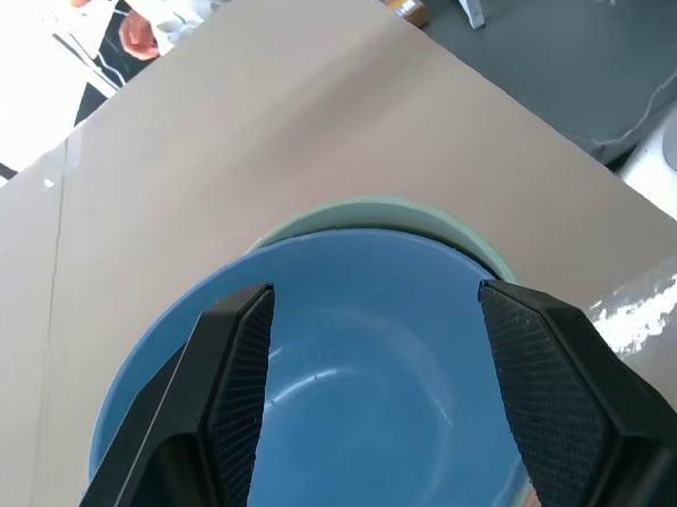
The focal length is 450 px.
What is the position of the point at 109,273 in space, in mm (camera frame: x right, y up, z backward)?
(-203, -18, -392)

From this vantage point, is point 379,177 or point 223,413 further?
point 379,177

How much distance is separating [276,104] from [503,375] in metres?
0.339

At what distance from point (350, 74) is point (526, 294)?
30.1 cm

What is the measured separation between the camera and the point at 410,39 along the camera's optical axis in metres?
0.333

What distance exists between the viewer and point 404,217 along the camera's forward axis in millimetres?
175

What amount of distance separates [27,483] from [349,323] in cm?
29.0

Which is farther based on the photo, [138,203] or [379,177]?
[138,203]

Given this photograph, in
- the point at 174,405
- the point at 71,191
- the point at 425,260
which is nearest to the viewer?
the point at 174,405

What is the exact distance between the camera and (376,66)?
1.107ft

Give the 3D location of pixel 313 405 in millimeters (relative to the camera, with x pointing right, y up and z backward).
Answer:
(-11, -67, -197)

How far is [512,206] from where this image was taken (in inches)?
8.63

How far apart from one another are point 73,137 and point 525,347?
0.684m

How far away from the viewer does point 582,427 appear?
0.206 ft

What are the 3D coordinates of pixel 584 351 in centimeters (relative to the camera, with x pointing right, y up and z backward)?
(3.8, -1.5, -6.8)

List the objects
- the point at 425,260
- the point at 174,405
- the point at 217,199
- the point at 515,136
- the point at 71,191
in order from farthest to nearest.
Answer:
the point at 71,191
the point at 217,199
the point at 515,136
the point at 425,260
the point at 174,405

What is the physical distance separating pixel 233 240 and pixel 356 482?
0.202m

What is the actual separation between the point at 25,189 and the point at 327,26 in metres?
0.484

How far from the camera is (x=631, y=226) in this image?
188mm

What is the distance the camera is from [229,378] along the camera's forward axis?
67mm

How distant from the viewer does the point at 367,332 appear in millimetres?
191

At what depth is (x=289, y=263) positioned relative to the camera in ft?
0.608
